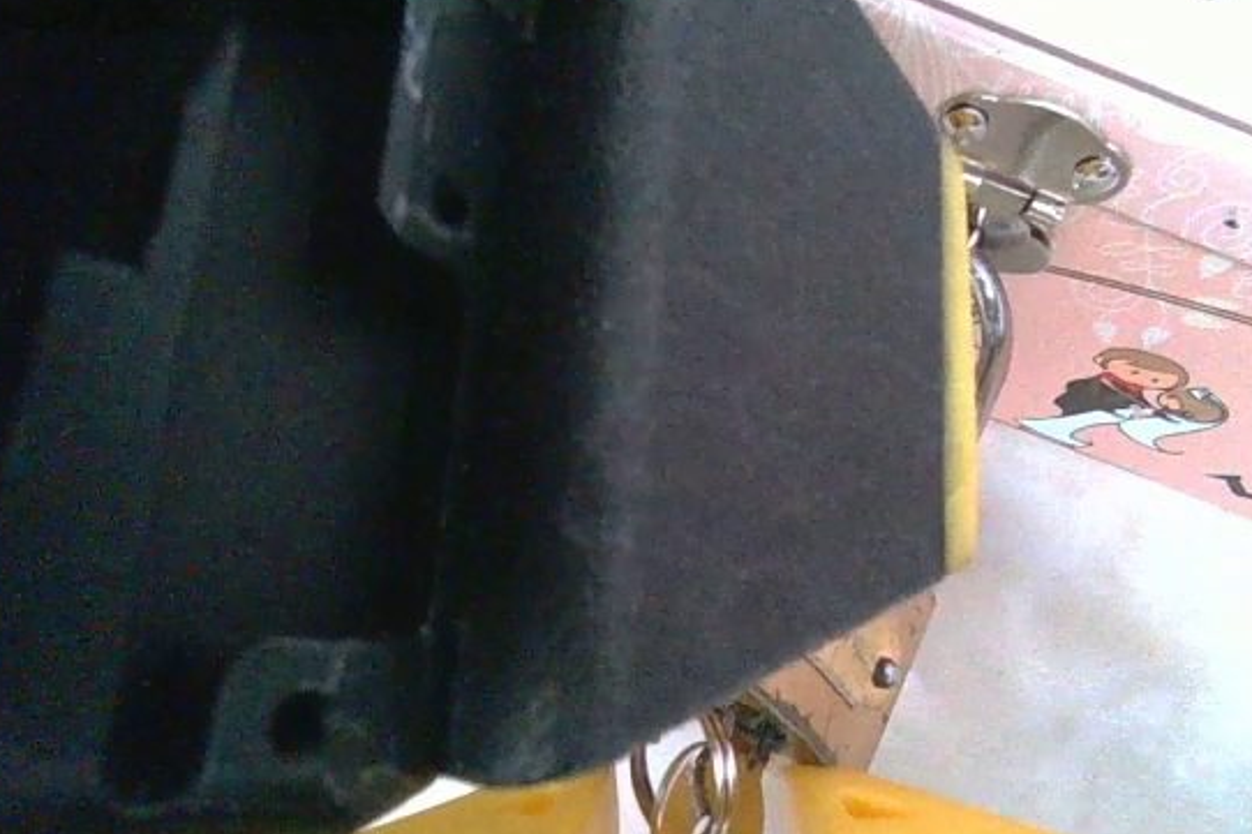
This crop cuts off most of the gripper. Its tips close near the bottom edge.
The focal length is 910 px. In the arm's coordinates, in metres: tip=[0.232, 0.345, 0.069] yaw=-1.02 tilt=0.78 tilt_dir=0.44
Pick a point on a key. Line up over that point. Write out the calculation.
Key: pixel (705, 828)
Going straight down, the gripper lands at: (711, 799)
Gap right in the image: about -0.002 m
Gap up in the image: about -0.003 m
Image right, in the arm's axes = (cos(yaw), sin(yaw)) = (cos(-1.02), sin(-1.02)) = (0.523, -0.852)
Image up, in the arm's axes = (-sin(yaw), cos(yaw)) = (0.852, 0.523)
Move = gap right * image right + gap up * image up = -0.002 * (0.523, -0.852) + (-0.003) * (0.852, 0.523) = (-0.004, 0.000) m
Target = tip + move = (0.232, 0.345) + (-0.004, 0.000) = (0.228, 0.345) m
Distance to move = sqrt((-0.004)^2 + 0.000^2) = 0.004 m
Already lined up (within 0.02 m)? 0.004 < 0.02, so yes
